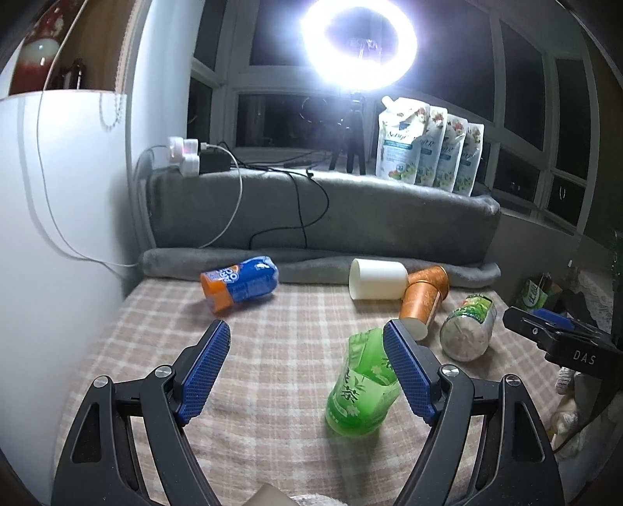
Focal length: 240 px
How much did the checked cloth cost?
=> I can't tell what the cloth cost from a photo.
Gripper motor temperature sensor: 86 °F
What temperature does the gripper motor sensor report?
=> The gripper motor sensor reports 86 °F.
Which one is closer to the lens, the crumpled green cup at <360, 389> or the power strip at <191, 158>, in this image?
=> the crumpled green cup
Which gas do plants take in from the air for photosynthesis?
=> Carbon dioxide
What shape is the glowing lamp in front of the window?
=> A ring
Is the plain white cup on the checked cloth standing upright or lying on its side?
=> The plain white cup is lying on its side.
